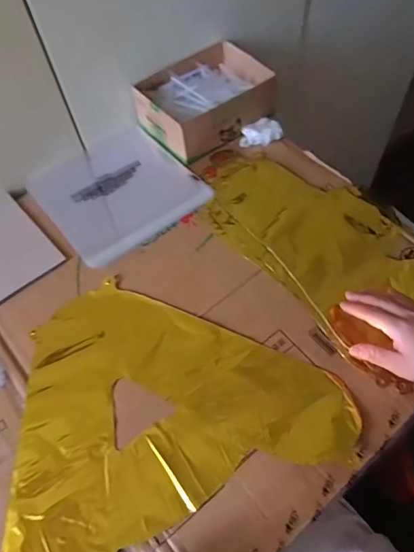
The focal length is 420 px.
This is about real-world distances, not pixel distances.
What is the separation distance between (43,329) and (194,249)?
214 mm

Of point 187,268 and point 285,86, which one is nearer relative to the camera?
point 187,268

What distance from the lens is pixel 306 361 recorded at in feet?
1.580

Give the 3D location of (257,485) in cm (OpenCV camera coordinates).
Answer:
(5.3, 21.6, 41.5)

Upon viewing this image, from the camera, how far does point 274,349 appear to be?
1.600ft

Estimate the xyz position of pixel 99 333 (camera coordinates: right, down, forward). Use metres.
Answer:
(-0.128, 0.070, 0.511)

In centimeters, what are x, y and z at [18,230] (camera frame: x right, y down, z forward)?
(-28.1, -6.5, 66.0)

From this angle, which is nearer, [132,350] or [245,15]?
[132,350]

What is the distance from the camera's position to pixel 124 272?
0.556 m

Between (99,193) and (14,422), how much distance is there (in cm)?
34.0

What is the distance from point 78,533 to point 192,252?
1.137 feet

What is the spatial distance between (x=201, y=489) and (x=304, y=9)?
797mm

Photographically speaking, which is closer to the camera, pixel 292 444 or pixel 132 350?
pixel 292 444

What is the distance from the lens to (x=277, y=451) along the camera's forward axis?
42.9cm

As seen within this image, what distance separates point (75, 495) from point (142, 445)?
79 mm

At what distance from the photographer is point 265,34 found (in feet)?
2.629

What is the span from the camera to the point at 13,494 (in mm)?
420

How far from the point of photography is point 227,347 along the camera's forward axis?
1.612ft

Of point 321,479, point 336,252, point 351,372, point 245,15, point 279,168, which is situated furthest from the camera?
point 245,15

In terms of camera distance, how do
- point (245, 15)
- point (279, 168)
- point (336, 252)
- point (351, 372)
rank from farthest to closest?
point (245, 15)
point (279, 168)
point (336, 252)
point (351, 372)

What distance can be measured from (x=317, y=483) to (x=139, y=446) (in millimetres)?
189

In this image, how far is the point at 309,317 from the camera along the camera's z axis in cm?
50.6

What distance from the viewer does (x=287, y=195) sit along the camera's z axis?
0.614 meters
